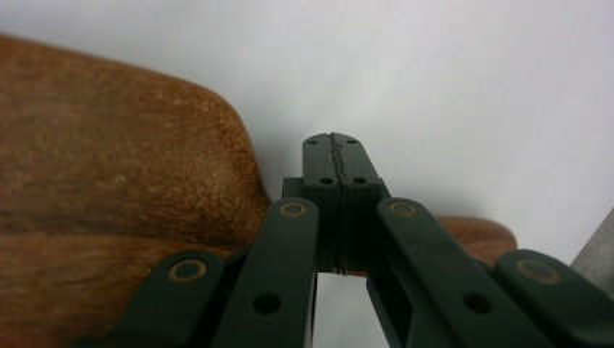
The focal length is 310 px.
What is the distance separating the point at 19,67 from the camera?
0.087 metres

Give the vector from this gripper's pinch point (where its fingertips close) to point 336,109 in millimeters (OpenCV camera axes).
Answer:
(1, -31, 6)

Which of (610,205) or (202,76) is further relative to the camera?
(610,205)

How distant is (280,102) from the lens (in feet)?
0.374

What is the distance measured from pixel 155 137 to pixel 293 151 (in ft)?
0.143

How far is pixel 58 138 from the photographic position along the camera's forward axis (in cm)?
8.5

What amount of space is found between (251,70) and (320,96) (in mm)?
27

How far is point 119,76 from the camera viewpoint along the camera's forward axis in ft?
0.301

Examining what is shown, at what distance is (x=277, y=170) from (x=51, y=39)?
0.262ft

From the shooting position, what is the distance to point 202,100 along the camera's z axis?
0.322 feet

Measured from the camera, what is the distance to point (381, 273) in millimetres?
78

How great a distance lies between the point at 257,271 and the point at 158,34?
0.292ft

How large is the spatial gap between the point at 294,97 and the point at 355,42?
0.030 metres

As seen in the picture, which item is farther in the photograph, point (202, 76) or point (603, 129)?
point (603, 129)

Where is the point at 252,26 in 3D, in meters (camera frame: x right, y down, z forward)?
(-0.018, -0.051, 0.108)

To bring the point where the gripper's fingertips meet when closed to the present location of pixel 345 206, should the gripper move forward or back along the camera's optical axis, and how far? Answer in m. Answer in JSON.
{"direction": "back", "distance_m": 0.032}

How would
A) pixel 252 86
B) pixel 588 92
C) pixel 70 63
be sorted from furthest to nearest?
1. pixel 588 92
2. pixel 252 86
3. pixel 70 63

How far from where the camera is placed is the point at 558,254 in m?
0.149

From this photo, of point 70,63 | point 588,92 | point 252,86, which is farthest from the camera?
point 588,92

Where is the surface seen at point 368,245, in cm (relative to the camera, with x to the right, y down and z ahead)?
(1.7, 1.9, 8.4)

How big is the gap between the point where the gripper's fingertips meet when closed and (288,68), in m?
0.047

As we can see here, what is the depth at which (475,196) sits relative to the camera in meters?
0.135

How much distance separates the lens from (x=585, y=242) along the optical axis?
0.494ft

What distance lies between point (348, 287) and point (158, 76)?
107 millimetres

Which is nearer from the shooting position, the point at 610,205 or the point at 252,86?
the point at 252,86

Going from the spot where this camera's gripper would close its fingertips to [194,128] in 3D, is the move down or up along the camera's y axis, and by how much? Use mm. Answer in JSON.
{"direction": "up", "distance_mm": 20}

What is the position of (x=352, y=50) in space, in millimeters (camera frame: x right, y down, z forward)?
(17, -45, 115)
